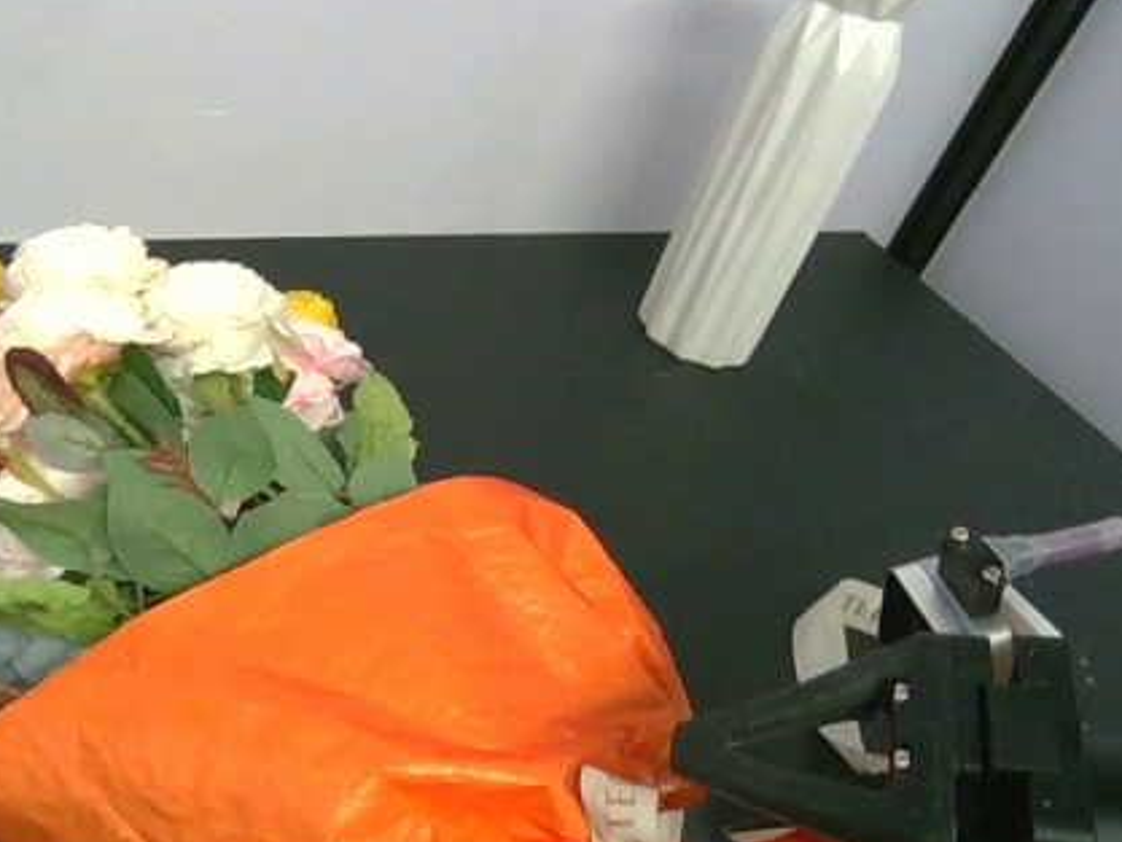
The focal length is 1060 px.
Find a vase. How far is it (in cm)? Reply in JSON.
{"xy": [824, 73], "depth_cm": 56.0}
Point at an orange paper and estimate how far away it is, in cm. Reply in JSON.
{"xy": [310, 770], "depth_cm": 31.3}
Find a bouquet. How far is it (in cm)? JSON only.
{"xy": [413, 811], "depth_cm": 32.1}
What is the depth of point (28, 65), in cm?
55.1
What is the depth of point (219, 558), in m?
0.36
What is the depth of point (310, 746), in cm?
31.7
